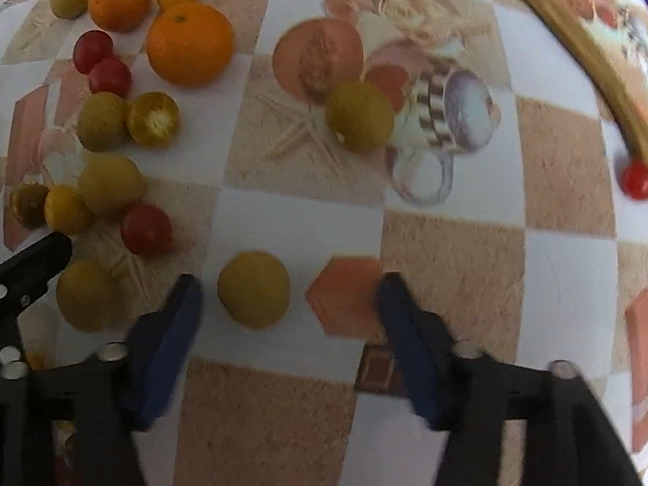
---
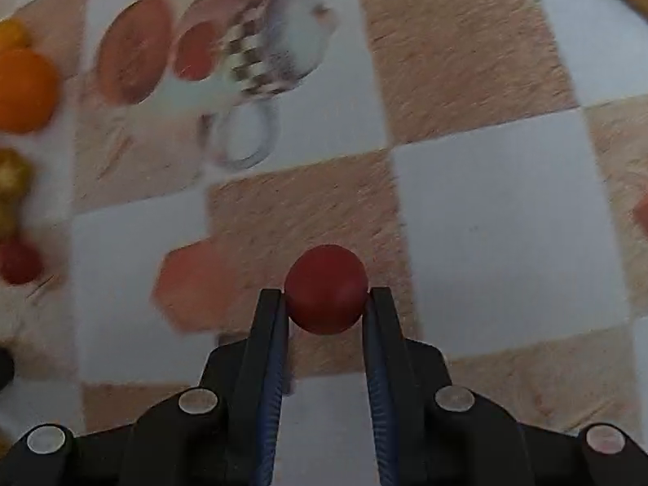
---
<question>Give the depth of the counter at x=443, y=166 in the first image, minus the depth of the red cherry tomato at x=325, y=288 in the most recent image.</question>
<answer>2.2 cm</answer>
